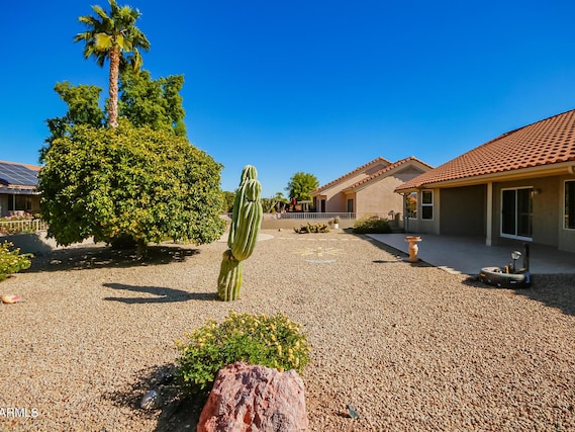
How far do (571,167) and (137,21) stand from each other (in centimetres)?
1955

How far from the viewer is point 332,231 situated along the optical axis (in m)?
23.0

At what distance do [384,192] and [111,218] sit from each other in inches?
853

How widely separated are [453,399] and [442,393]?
0.12 meters

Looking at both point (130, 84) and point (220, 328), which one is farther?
point (130, 84)

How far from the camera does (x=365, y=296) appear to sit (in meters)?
6.56

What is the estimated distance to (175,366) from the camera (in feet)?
12.3

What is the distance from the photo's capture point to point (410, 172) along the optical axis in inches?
1031

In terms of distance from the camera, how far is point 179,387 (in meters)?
3.24

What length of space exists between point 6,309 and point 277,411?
6.37 meters

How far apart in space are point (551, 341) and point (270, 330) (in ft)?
12.7

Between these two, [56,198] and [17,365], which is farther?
[56,198]

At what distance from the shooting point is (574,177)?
9895 millimetres

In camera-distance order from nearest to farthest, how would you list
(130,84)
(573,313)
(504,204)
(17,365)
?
1. (17,365)
2. (573,313)
3. (504,204)
4. (130,84)

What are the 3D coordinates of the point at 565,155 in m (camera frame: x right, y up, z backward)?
(7.12, 1.55, -8.12)

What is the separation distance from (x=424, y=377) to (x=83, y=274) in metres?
9.02

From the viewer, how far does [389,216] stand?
82.8ft

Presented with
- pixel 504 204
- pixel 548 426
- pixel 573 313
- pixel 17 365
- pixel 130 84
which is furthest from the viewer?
pixel 130 84

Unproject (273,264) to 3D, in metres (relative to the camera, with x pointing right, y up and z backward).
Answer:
(-0.45, -1.55, -10.19)

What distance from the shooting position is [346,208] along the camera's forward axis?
29846 mm

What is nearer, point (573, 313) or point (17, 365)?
point (17, 365)

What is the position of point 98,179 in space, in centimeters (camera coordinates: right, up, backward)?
(-510, 98, -867)

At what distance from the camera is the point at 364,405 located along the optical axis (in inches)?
120
